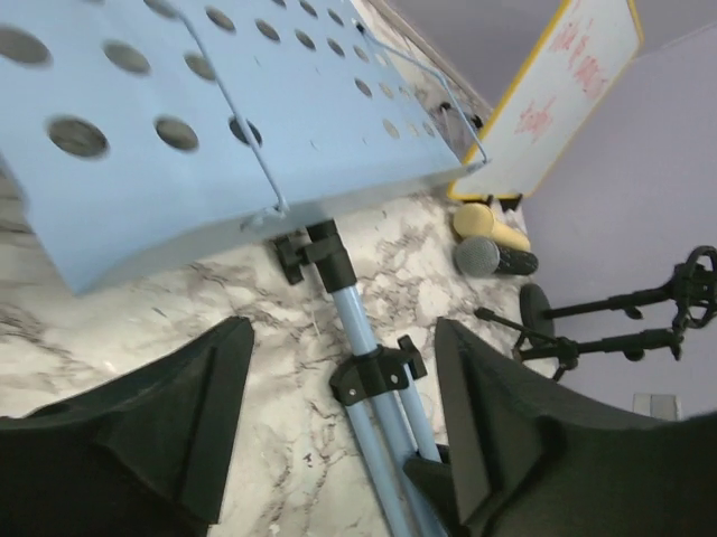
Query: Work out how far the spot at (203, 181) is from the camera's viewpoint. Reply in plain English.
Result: The range from the camera to the spot at (203, 181) is 0.192 meters.
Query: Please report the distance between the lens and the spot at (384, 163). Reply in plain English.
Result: From the viewpoint of this photo, the spot at (384, 163) is 0.338 meters away.
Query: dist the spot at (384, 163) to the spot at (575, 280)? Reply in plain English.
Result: Going straight from the spot at (384, 163) to the spot at (575, 280) covers 0.576 meters.
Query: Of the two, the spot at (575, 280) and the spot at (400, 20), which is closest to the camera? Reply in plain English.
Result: Between the spot at (575, 280) and the spot at (400, 20), the one more in the foreground is the spot at (400, 20).
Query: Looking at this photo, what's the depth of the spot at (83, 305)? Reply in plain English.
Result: The depth of the spot at (83, 305) is 0.211 meters.
